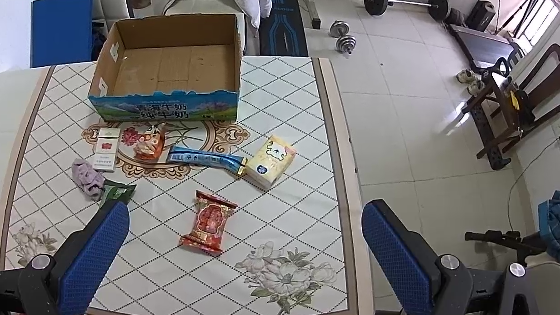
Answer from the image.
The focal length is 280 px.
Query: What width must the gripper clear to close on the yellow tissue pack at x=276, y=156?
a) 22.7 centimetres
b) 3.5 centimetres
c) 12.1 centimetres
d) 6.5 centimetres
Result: d) 6.5 centimetres
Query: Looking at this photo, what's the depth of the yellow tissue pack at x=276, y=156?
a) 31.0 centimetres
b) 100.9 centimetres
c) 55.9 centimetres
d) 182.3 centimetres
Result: c) 55.9 centimetres
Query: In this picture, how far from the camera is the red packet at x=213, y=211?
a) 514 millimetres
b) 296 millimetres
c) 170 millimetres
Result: a) 514 millimetres
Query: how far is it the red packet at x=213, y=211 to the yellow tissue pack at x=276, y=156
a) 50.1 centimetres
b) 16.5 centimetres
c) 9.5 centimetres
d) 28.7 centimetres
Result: b) 16.5 centimetres
